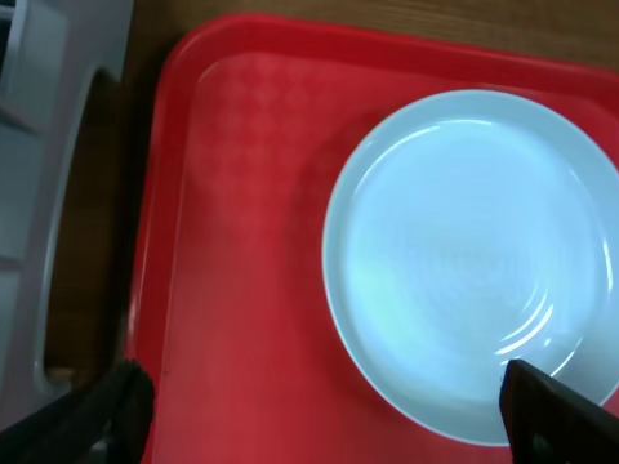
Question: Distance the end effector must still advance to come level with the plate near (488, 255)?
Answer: 140mm

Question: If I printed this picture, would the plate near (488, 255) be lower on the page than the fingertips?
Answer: no

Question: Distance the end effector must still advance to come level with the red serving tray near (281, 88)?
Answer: 176mm

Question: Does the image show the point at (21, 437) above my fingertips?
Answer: no

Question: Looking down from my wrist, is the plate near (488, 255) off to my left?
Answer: no

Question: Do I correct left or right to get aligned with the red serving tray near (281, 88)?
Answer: left

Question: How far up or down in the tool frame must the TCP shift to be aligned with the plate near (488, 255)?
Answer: 46mm down

